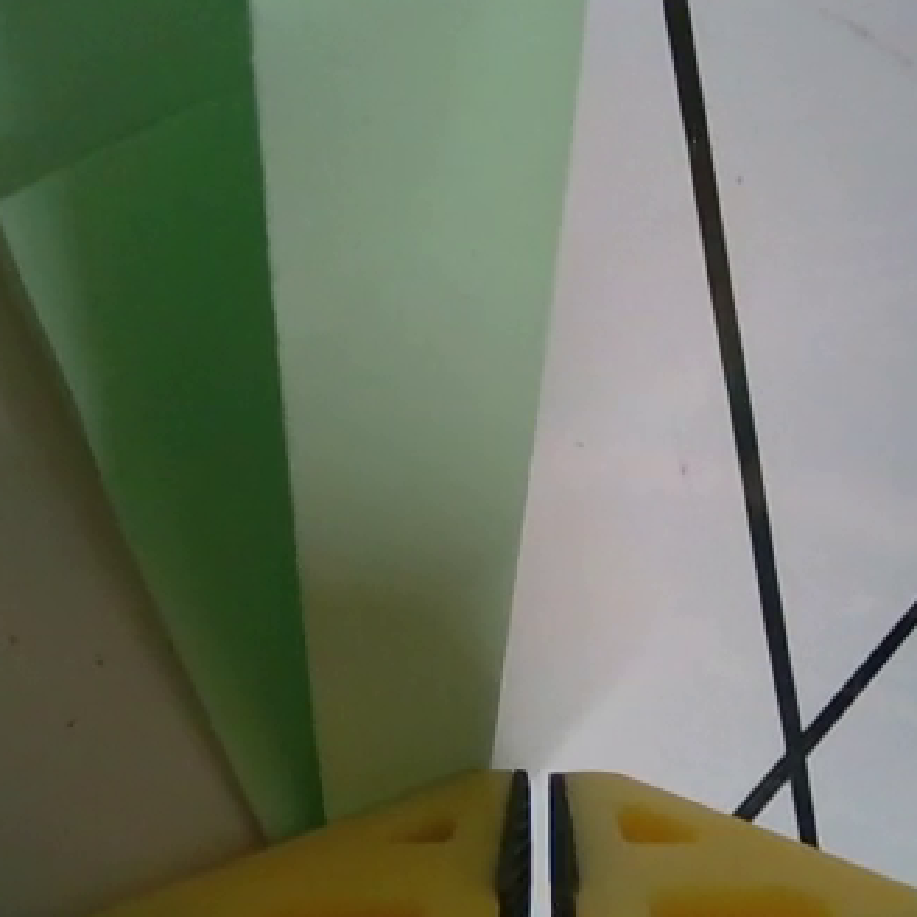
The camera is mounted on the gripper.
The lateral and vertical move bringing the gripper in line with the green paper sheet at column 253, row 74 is 2 cm to the left and 6 cm up.
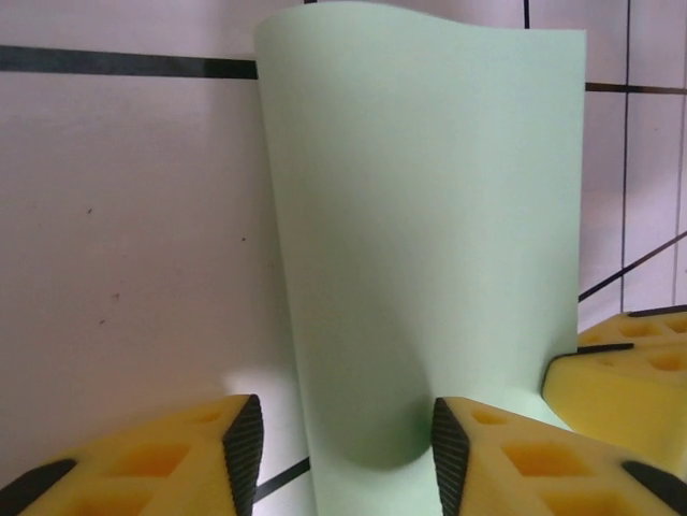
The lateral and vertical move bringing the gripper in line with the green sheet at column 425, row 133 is 2 cm to the right and 5 cm up.
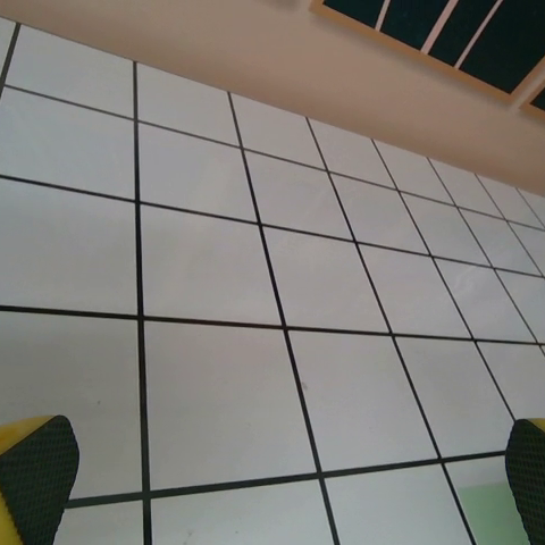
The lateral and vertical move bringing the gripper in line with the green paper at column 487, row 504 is 14 cm to the right and 20 cm down.
